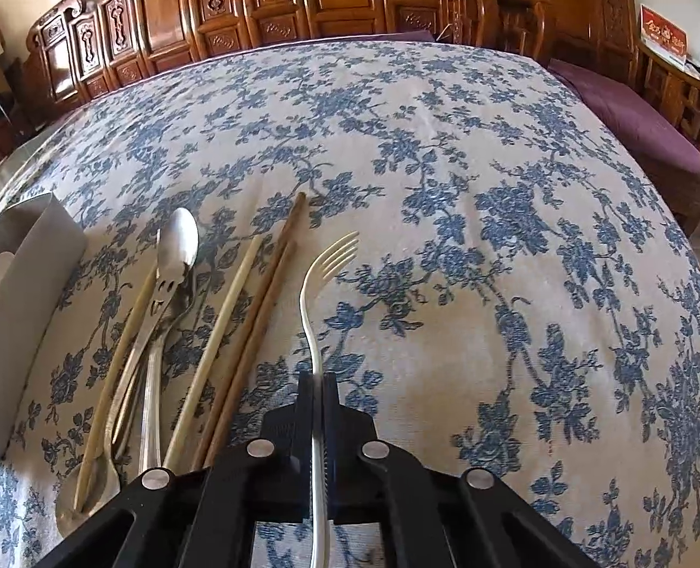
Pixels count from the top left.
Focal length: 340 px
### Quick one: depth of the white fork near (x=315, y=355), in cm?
It's 13.2cm away.

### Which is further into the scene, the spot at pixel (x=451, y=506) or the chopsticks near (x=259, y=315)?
My answer is the chopsticks near (x=259, y=315).

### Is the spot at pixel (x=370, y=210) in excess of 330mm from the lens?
no

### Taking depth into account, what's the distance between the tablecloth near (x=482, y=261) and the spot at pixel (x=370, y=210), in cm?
7.3cm

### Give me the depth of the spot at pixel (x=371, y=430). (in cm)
9.0cm, roughly.

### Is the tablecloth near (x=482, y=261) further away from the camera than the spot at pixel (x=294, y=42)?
no

